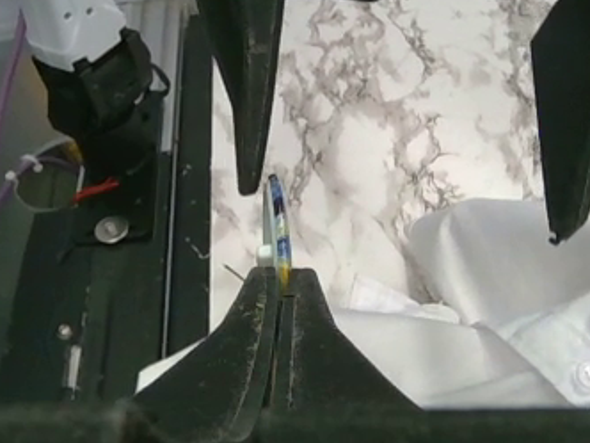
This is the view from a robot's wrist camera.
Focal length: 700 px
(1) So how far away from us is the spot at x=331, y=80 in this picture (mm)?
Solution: 717 mm
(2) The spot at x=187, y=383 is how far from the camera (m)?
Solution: 0.087 m
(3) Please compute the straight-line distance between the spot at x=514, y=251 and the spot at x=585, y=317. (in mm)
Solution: 99 mm
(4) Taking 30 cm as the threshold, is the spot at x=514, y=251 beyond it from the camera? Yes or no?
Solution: Yes
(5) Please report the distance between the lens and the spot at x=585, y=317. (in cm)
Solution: 31.0 cm
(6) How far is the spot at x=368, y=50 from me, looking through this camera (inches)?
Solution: 29.2 in
